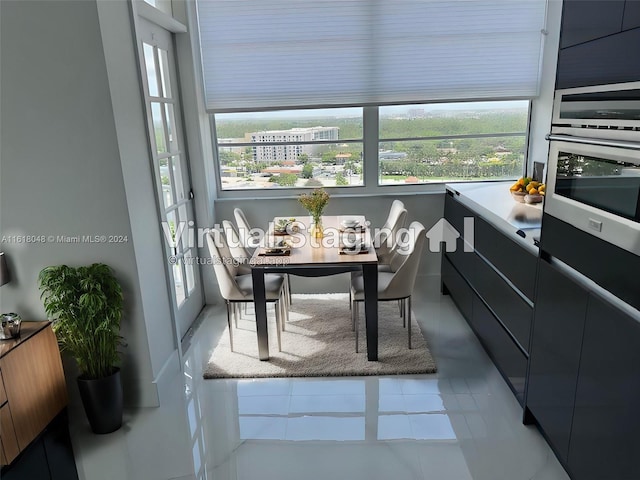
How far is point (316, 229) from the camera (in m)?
3.734
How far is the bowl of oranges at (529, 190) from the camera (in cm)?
343.4
